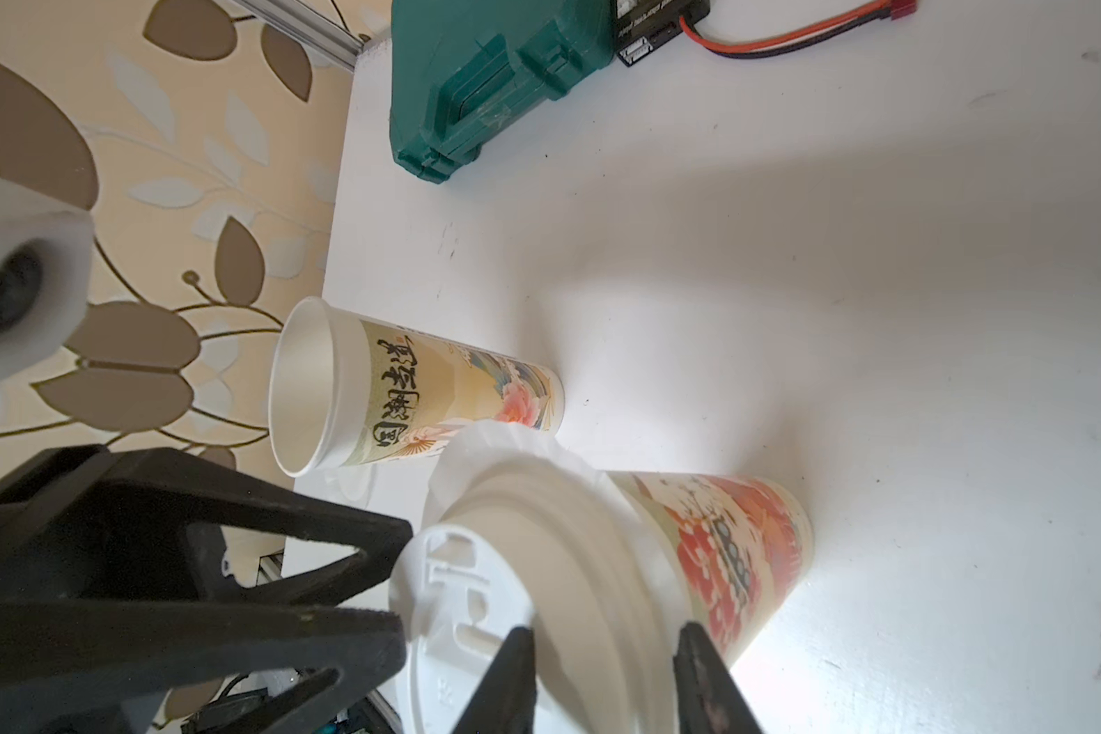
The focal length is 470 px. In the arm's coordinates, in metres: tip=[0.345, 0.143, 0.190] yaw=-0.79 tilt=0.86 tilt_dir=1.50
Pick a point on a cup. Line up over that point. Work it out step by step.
Cup: pixel (378, 388)
Where the gripper would land: (659, 621)
Offset right in the image ≈ -0.169 m
Offset up in the image ≈ 0.068 m
Image right, in the arm's axes = (cos(yaw), sin(yaw)) = (cos(-0.79), sin(-0.79)) = (0.704, -0.710)
Image up, in the arm's axes = (-sin(yaw), cos(yaw)) = (0.710, 0.704)
Move = offset right × image right + offset up × image up = -0.169 × (0.704, -0.710) + 0.068 × (0.710, 0.704) = (-0.071, 0.168) m
New position = tip + move = (0.345, 0.143) + (-0.071, 0.168) = (0.274, 0.311) m
Distance to move = √((-0.071)² + 0.168²) = 0.182 m
Already lined up (within 0.02 m)? 0.182 ≥ 0.02, so no
